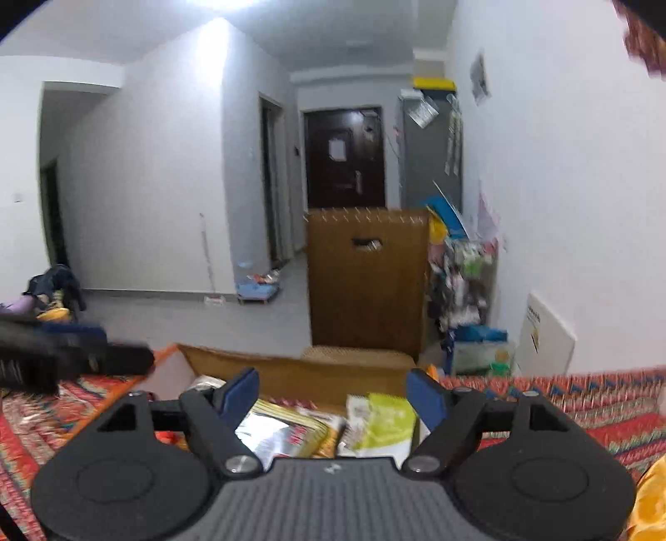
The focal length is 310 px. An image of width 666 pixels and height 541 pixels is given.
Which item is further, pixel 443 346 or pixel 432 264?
pixel 432 264

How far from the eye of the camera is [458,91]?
2111mm

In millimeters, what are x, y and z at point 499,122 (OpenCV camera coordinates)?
(896, -973, 1302)

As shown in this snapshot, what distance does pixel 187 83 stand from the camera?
2.043 meters

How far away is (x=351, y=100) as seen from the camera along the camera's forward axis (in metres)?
3.789

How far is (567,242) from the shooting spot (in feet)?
2.614

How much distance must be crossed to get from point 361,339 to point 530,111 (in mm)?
1164

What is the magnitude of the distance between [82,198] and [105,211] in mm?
555

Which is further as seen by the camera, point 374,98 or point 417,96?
point 374,98

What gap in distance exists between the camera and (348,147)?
409.7cm

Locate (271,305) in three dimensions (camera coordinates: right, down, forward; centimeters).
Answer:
(-55.0, 3.8, 265.6)

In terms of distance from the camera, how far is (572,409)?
29.3cm

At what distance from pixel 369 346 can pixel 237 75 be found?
109.92 inches

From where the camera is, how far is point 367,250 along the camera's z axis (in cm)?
94.2

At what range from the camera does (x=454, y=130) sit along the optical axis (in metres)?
2.249

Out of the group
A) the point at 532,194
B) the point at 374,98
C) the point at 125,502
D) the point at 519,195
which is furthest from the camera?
the point at 374,98

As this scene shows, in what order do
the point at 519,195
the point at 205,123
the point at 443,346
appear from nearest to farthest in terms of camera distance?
the point at 519,195
the point at 443,346
the point at 205,123

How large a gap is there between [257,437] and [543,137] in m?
1.296

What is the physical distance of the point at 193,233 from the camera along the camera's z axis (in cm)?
257.6

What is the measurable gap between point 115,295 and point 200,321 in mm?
1734

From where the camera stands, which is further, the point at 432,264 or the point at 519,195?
the point at 432,264

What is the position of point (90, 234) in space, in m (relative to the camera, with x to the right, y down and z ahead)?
(-2.986, -0.818, 2.852)
